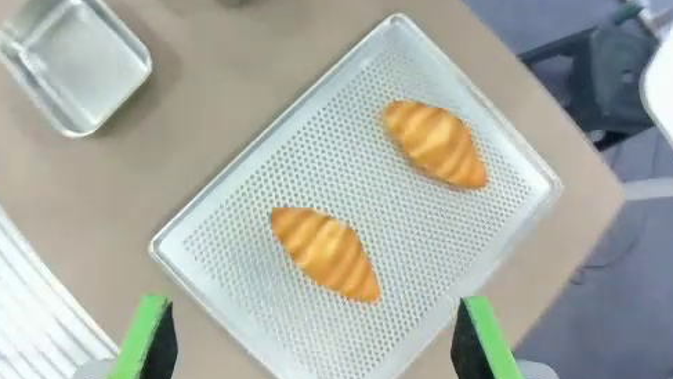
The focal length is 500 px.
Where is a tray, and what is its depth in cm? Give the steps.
Location: (453, 248)
Opposite edges: (240, 342), (485, 98)
Size in the image = √((485 - 240)² + (342 - 98)²) = 346 px
Physical size ≈ 41.0 cm
Depth = focal length × physical size / size in the image = 500 × 41.0 / 346 = 59.2 cm
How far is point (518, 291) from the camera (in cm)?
57.7
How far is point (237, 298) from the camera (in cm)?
53.7
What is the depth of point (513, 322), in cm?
57.1
